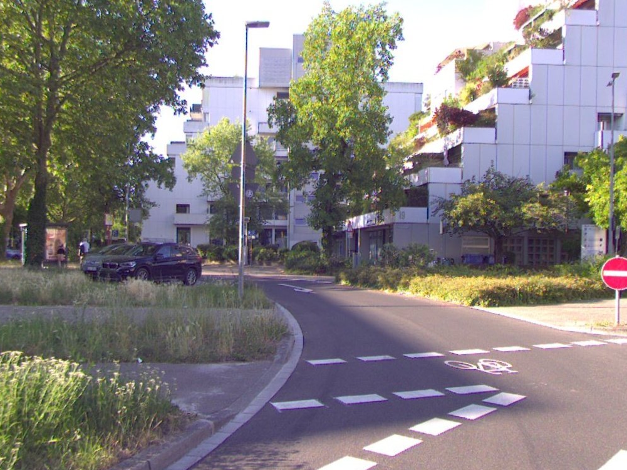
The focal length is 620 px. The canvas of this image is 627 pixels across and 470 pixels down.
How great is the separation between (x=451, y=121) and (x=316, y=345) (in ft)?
128

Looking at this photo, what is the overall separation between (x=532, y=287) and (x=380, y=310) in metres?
5.32

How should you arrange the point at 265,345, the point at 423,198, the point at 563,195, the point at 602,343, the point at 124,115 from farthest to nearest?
the point at 423,198
the point at 563,195
the point at 124,115
the point at 602,343
the point at 265,345

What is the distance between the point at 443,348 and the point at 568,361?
1627mm

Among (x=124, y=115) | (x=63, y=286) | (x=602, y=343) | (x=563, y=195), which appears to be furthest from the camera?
(x=563, y=195)

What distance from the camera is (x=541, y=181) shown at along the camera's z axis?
3807 cm

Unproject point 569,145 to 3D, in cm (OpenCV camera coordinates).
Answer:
(1783, -601, 4528)

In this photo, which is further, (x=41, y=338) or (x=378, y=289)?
(x=378, y=289)

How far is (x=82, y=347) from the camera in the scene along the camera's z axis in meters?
7.61

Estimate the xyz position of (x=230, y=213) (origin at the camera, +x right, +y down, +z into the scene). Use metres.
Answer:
(-9.08, -2.27, 67.57)

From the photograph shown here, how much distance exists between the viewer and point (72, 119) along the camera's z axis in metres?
27.4

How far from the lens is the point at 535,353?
8.76 m

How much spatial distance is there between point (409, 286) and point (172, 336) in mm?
13396

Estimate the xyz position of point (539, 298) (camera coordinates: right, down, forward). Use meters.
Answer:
(6.04, 1.66, 17.22)

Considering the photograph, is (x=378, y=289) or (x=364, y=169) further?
(x=364, y=169)

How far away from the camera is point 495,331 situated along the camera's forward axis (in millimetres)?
10783

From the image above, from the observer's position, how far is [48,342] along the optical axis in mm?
7593

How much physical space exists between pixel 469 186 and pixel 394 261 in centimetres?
1624

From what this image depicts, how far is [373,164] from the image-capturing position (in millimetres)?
38994

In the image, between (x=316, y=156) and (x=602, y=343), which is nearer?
(x=602, y=343)

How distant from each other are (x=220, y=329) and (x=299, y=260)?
34335 millimetres

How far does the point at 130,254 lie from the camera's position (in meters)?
21.8

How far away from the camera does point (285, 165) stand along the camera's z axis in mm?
39912
